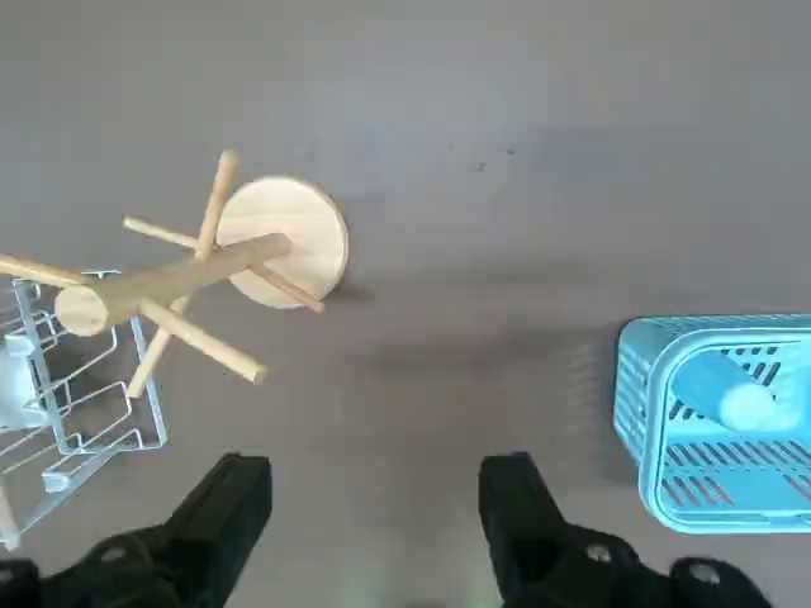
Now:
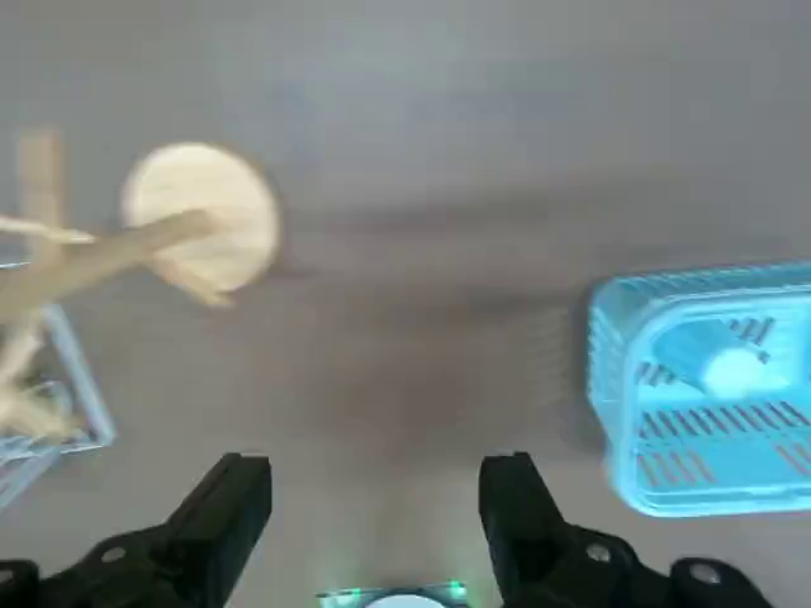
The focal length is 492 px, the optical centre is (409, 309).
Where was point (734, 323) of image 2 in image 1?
[747, 365]
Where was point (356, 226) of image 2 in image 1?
[415, 258]
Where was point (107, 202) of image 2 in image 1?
[195, 223]
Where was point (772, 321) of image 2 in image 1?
[780, 365]
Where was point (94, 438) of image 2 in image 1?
[147, 440]
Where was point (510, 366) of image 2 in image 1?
[542, 394]
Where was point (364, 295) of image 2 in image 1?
[415, 320]
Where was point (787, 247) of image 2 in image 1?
[793, 298]
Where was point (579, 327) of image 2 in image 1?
[610, 363]
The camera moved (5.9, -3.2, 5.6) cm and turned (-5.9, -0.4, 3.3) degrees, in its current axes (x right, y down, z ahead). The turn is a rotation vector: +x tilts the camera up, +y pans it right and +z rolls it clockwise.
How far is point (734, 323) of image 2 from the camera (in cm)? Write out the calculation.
Same point in image 1: (747, 365)
Lens distortion: small
Corrected for the turn = (747, 365) rotated by (5.9, 0.4, -3.3) degrees = (752, 295)
Shift in y = 295 − 323 = -28 px
Pixels from centre = 295 − 309 = -14 px
Depth = (focal length × move down − pixels from centre × move ahead) / shift = (492 × (-3.2) − (-14) × 5.6) / (-28) = (-1574.4 − (-78.4)) / (-28) = -1496 / (-28) = 53.4 cm
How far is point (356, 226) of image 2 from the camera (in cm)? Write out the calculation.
Same point in image 1: (415, 258)
Lens distortion: small
Corrected for the turn = (415, 258) rotated by (5.9, 0.4, -3.3) degrees = (414, 206)
Shift in x = 414 − 356 = 58 px
Pixels from centre = 414 − 409 = 5 px
Depth = (focal length × move right − pixels from centre × move ahead) / shift = (492 × 5.9 − 5 × 5.6) / 58 = (2902.8 − 28) / 58 = 2874.8 / 58 = 49.6 cm
